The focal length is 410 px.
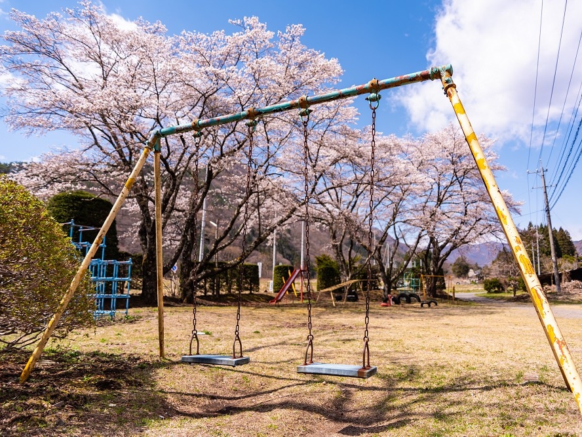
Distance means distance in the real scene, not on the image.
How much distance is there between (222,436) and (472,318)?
1123 centimetres

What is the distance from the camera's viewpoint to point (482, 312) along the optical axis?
15.3 m

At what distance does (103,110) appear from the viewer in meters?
12.9

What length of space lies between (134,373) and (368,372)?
292 centimetres

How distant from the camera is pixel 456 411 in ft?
12.5

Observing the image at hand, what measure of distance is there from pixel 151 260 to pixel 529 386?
1184cm

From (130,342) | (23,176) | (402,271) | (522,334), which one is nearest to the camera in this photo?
(130,342)

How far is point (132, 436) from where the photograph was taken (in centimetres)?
331

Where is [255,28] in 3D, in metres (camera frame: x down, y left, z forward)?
(-6.71, 1.23, 14.37)

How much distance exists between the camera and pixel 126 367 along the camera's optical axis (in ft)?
16.9

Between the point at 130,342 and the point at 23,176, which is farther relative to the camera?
the point at 23,176

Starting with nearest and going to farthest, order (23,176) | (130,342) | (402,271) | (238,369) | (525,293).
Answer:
1. (238,369)
2. (130,342)
3. (23,176)
4. (402,271)
5. (525,293)

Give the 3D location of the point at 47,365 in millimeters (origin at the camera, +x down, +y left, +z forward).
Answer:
(1742, 2893, 4913)

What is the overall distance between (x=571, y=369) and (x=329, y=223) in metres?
16.5

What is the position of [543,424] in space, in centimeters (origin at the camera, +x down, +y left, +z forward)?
(175, -214, 337)

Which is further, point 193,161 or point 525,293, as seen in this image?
point 525,293

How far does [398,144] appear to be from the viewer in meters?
23.0

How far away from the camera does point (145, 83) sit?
1423 cm

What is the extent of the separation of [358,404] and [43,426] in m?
2.87

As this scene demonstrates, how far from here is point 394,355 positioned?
619 cm

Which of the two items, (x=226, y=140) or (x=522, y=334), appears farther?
(x=226, y=140)

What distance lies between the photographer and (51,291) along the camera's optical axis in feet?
13.9

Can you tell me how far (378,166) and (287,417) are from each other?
1860 centimetres
